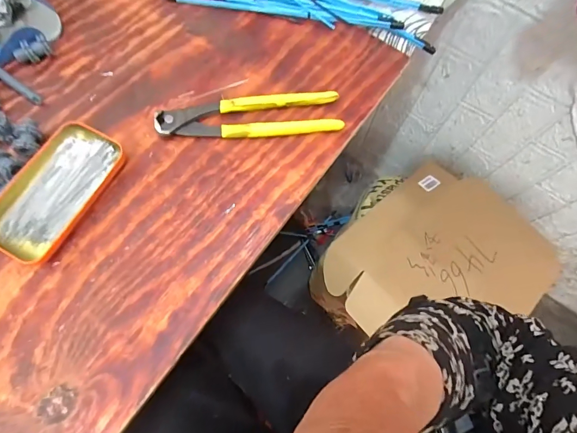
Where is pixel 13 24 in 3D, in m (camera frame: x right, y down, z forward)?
(-0.340, -0.238, 0.441)

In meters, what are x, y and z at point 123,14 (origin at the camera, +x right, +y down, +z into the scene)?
(-0.215, -0.262, 0.463)

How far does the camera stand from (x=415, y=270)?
2.192ft

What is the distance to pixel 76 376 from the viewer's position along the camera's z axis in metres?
0.315

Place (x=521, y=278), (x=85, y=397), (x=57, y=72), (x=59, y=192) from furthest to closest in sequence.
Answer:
(x=521, y=278)
(x=57, y=72)
(x=59, y=192)
(x=85, y=397)

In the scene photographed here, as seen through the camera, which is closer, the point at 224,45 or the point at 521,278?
the point at 224,45

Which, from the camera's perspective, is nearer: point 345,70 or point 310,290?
point 345,70

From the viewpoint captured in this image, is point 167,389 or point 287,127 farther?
point 167,389

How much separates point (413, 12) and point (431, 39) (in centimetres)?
20.2

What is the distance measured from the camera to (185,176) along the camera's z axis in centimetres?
38.2

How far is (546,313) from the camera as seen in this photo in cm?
111.0

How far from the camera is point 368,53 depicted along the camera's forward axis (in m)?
0.450

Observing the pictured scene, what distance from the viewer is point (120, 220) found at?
366mm

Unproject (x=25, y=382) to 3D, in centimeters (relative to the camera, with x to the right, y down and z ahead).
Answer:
(-23.1, 14.6, 31.3)

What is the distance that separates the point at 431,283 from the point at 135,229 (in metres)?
0.527

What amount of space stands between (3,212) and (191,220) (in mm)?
183

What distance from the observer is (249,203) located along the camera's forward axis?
14.79 inches

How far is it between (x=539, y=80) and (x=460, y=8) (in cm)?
18.2

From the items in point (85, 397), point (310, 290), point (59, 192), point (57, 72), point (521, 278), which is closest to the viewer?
point (85, 397)

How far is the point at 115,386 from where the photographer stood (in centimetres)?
31.4

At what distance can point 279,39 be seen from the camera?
0.453 m

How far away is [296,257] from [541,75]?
0.758 metres

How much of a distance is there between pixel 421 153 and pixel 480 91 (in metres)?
0.267
